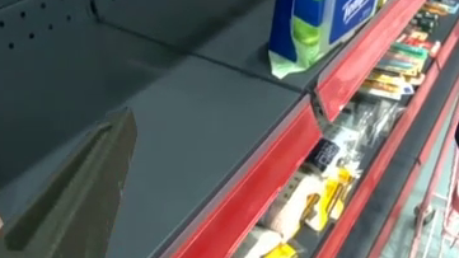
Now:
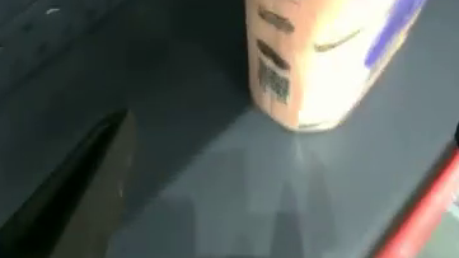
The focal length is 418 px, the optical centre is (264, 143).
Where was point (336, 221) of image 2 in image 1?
out of view
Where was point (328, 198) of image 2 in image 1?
out of view
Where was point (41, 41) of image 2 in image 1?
out of view
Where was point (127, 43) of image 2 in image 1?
out of view
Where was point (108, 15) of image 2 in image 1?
out of view
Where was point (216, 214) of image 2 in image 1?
out of view
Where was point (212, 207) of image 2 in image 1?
out of view
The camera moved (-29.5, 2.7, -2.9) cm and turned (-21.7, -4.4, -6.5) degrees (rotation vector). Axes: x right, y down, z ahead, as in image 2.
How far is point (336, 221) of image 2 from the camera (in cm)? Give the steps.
Match in image 1: out of view, so can't triangulate
Depth ≈ 28.5 cm
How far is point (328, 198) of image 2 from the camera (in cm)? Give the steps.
Match in image 1: out of view, so can't triangulate
Depth ≈ 29.1 cm
